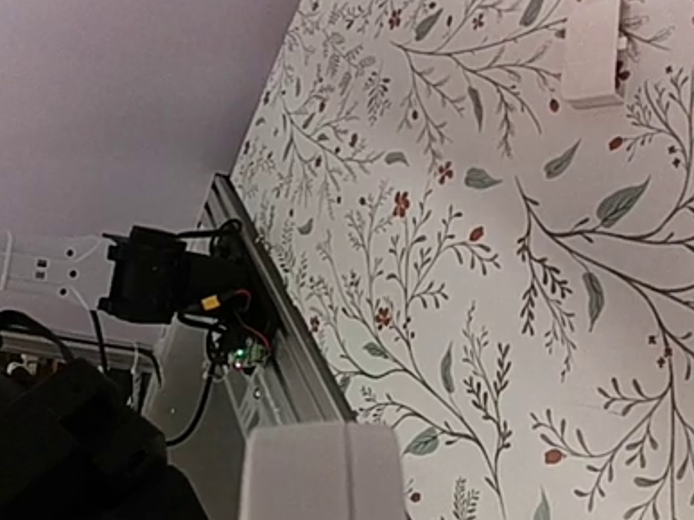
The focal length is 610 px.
Q: From the camera, how far is the surface at [438, 286], in cm?
A: Roughly 36.3 centimeters
Q: From the camera, how far is the surface at [329, 137], in cm?
A: Roughly 52.7 centimeters
Q: From the camera, how far is the surface at [646, 309], in cm?
A: Roughly 23.9 centimeters
Q: From the camera, how far is the surface at [158, 395], in cm?
A: Roughly 83.1 centimeters
Q: From the camera, how far is the surface at [691, 388], in cm?
A: Roughly 21.3 centimeters
Q: From the camera, how far is the surface at [589, 219], in cm?
A: Roughly 27.6 centimeters
Q: Compute the depth of the surface at [259, 34] in camera coordinates. I need it in cm.
A: Roughly 70.6 centimeters
Q: Distance from the surface at [438, 286] to the surface at [691, 388], in cm?
A: Roughly 17.4 centimeters
